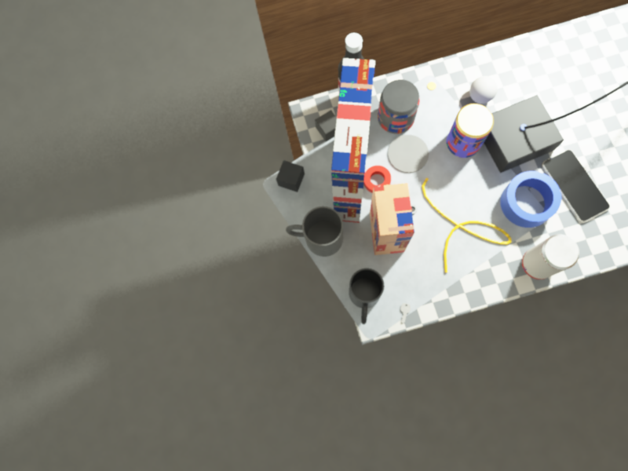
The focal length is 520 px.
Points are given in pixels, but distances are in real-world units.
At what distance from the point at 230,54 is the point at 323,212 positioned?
138.0 centimetres

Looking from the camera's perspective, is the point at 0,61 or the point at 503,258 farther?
the point at 0,61

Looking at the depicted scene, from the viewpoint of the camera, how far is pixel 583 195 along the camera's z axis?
3.573 ft

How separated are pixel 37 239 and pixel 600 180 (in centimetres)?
191.7

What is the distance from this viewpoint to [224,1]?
223.9cm

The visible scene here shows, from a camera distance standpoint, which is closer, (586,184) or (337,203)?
(337,203)

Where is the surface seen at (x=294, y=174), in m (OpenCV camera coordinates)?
(-0.040, -0.128, 1.097)

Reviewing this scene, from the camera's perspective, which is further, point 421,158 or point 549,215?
point 421,158

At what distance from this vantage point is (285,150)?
2057 mm

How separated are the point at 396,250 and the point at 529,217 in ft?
0.888

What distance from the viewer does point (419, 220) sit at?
1104mm

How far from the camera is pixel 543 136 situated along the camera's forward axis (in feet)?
3.523

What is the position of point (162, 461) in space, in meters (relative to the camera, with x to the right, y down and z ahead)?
(-0.524, 0.779, 1.803)

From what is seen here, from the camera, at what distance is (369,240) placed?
1100 millimetres

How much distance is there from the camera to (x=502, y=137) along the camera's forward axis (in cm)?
107.9

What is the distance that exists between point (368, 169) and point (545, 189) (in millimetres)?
365

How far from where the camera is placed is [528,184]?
1.096 m
